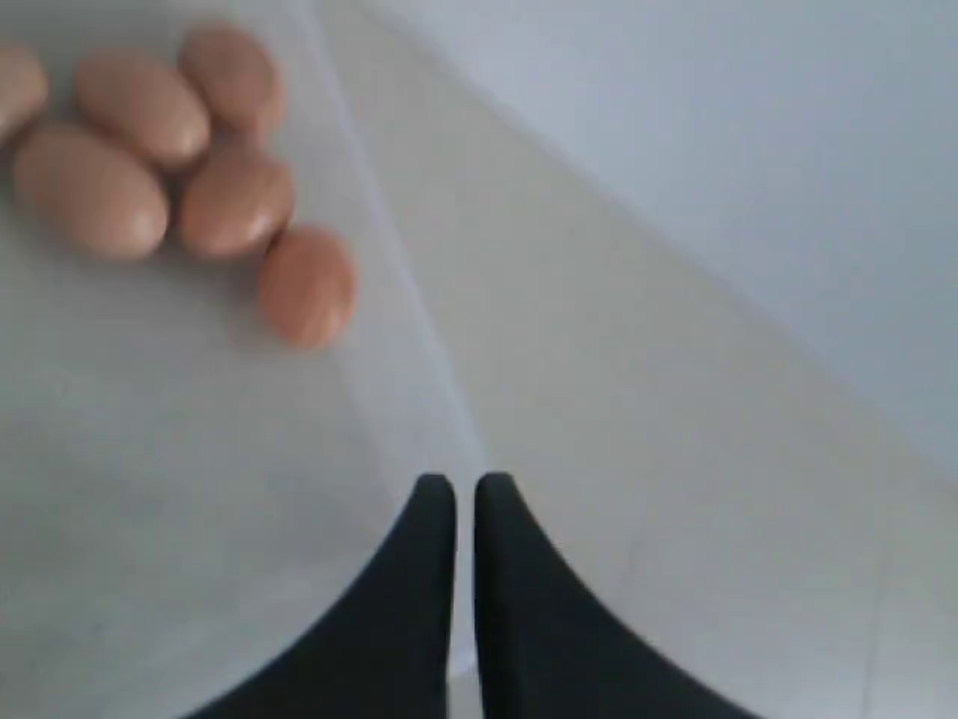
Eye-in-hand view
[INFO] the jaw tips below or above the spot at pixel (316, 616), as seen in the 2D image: above
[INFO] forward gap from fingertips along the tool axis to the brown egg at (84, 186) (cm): 17.6
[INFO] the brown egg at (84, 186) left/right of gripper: left
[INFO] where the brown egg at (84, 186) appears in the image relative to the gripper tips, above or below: above
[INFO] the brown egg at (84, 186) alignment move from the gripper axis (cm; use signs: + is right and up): -14.2, 2.5
